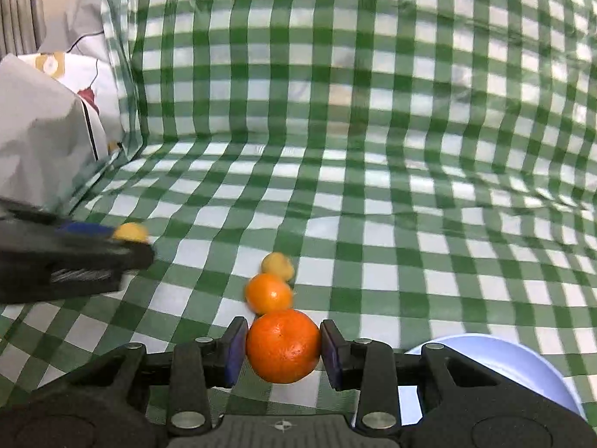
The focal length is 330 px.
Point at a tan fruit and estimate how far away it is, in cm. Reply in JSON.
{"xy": [277, 264], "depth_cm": 29.1}
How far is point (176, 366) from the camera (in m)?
0.081
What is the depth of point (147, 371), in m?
0.082
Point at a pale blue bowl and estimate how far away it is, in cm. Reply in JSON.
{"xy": [526, 371], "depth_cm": 19.6}
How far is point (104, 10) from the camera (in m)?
0.380
